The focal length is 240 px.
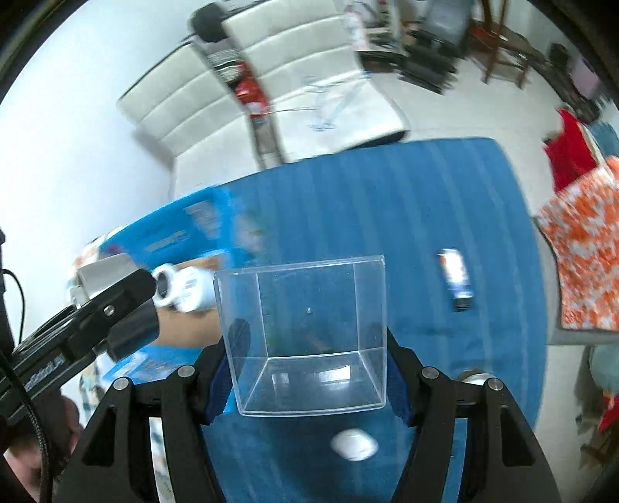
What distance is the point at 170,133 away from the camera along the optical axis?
757mm

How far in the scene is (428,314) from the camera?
25.4 centimetres

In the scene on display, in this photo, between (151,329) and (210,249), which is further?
(210,249)

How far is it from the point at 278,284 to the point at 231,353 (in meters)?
0.035

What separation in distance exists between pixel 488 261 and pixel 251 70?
878 millimetres

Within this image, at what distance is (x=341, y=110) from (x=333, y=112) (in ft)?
0.087

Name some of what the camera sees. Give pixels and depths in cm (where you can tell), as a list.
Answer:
- small dark-tipped tube (457, 279): 24.9 cm
- blue mat (387, 216): 28.6 cm
- clear plastic box (305, 332)

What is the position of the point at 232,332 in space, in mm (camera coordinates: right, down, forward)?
(-30, 28, 91)

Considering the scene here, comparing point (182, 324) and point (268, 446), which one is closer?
point (268, 446)

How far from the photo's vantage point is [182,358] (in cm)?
30.3

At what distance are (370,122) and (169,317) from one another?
2.431ft

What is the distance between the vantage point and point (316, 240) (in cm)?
30.6

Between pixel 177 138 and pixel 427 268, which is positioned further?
pixel 177 138

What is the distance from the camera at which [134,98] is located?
21.55 inches

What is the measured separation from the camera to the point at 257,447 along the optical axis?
0.919 ft

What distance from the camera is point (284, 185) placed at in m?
0.333

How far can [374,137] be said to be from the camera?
0.624 m

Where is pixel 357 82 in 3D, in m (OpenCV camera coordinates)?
(0.185, -0.658, 0.674)
